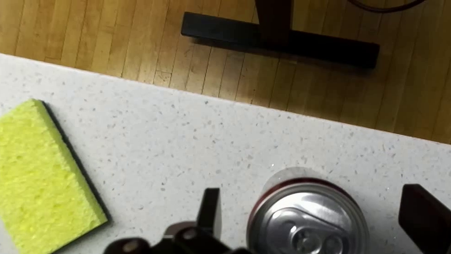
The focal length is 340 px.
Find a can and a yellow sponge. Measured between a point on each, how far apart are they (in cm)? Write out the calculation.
Can: pixel (307, 225), depth: about 14.6 cm
Yellow sponge: pixel (18, 154), depth: about 25.8 cm
Difference in the image plane: about 20.5 cm
Depth difference = 25.8 - 14.6 = 11.2 cm
Total distance = sqrt(difference in the image plane^2 + depth difference^2) = sqrt(20.5^2 + 11.2^2) = 23.4 cm
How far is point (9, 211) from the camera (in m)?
0.259
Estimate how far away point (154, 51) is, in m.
1.141
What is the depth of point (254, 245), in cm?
14.8
